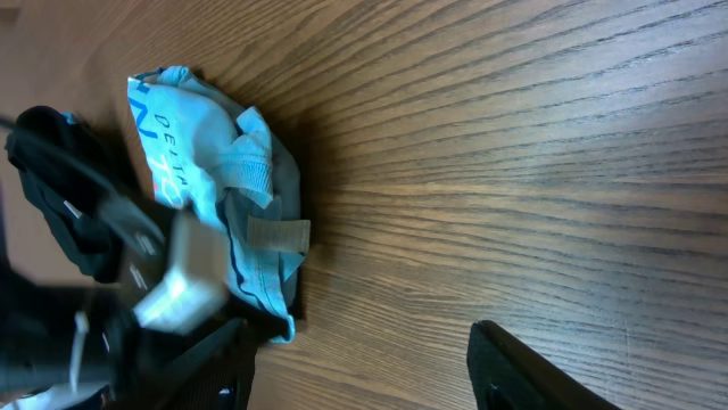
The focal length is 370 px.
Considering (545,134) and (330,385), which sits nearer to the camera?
(545,134)

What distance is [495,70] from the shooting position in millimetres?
181

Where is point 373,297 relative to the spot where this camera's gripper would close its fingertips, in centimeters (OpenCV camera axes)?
(1.0, 3.6, 18.5)

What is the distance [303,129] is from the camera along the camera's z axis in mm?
282

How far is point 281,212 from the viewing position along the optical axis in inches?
11.03

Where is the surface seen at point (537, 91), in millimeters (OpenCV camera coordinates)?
(83, -52, 171)

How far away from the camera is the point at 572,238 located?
0.18m

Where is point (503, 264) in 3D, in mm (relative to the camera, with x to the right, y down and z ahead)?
(79, 34, 205)

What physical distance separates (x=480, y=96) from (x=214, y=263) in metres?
0.16

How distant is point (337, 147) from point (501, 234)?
126mm

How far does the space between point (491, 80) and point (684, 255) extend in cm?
11.3

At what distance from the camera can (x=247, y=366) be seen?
92 mm

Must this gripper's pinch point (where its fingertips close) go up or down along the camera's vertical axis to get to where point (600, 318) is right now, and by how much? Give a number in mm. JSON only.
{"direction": "down", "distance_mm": 21}

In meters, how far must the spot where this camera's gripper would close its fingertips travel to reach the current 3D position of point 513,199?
0.13

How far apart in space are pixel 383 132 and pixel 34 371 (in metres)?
0.23

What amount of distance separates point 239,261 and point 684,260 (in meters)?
0.26

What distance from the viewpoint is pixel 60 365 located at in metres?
0.19

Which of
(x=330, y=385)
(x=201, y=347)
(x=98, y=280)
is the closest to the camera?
(x=201, y=347)

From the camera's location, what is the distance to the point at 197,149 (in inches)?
10.47

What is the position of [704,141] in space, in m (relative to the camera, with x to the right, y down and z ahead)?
(0.131, -0.023, 0.139)

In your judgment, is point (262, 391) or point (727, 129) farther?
point (262, 391)

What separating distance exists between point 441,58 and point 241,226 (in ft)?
0.59

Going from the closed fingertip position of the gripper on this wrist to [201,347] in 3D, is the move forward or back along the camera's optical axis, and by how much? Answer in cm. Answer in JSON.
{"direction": "back", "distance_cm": 2.1}

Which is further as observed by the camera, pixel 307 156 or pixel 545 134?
pixel 307 156

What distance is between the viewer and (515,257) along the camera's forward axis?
199 millimetres

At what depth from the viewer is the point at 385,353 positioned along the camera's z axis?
0.940 feet

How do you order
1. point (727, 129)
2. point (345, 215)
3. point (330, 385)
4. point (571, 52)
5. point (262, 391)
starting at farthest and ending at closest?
point (262, 391)
point (330, 385)
point (345, 215)
point (571, 52)
point (727, 129)
